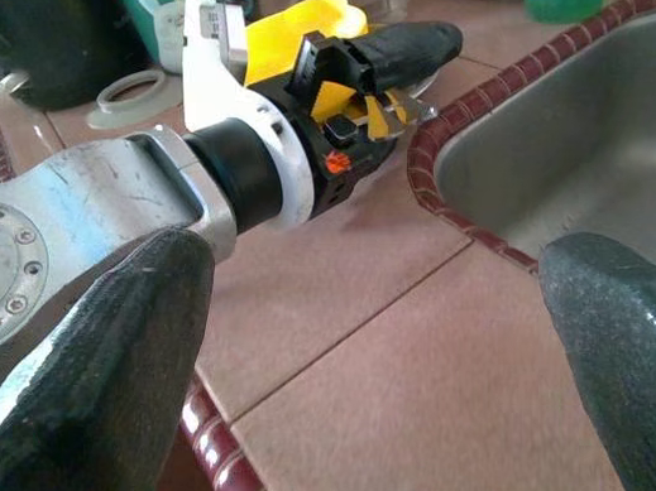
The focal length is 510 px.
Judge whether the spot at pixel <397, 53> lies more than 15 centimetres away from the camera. yes
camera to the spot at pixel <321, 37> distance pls around 19.9 centimetres
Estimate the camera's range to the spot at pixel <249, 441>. around 19.9 centimetres
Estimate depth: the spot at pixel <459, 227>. around 25.3 centimetres
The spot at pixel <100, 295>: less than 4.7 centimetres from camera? no
